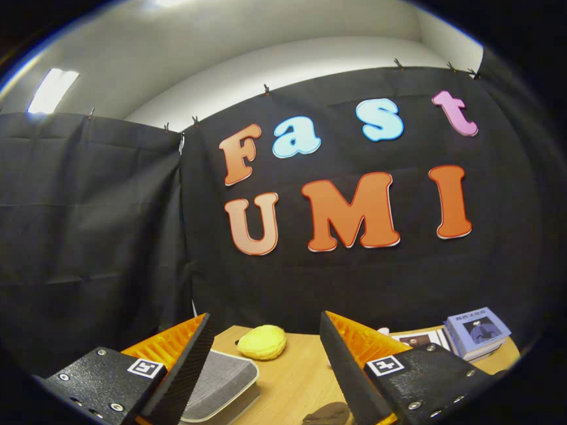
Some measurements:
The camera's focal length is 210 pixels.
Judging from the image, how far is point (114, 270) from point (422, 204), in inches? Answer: 55.7in
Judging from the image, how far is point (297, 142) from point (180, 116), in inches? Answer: 52.6in
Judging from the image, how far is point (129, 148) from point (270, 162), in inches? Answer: 34.5in
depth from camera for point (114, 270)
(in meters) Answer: 0.762m
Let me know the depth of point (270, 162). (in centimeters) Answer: 102.5cm
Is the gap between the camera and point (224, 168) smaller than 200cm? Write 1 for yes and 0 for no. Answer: 1
